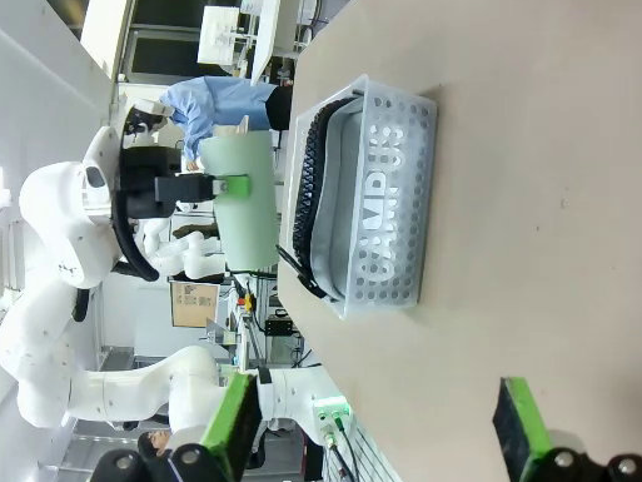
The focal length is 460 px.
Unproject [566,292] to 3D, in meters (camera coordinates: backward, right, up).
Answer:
(-0.246, 0.147, -0.030)

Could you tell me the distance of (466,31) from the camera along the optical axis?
14.36 inches

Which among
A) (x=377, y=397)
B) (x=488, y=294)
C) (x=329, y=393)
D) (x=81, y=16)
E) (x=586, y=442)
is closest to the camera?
(x=586, y=442)

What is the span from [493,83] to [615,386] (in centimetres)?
23.4

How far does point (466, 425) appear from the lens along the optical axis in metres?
0.360

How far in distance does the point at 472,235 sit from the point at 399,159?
0.092 m

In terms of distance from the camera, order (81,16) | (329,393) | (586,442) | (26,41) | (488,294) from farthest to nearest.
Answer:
1. (81,16)
2. (26,41)
3. (329,393)
4. (488,294)
5. (586,442)

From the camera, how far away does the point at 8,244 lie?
2890 millimetres

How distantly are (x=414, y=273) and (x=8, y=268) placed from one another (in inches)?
137.60

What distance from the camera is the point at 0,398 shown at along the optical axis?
2622 millimetres

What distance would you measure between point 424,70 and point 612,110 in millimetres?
277

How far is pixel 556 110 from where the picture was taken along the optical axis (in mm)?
251

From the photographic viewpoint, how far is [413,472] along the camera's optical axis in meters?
0.445

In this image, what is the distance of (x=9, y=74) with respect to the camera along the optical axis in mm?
2675

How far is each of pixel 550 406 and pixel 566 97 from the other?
193 mm

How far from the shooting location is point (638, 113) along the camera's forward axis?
7.27 inches

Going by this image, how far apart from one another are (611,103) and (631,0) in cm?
6.0

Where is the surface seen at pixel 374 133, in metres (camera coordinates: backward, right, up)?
(-0.373, 0.044, 0.090)

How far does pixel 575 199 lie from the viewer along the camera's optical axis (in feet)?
0.781

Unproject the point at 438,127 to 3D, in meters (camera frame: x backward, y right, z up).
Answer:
(-0.404, 0.108, 0.106)

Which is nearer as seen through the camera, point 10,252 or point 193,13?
point 10,252

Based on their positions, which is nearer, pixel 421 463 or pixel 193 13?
pixel 421 463

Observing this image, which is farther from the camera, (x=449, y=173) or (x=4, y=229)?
(x=4, y=229)
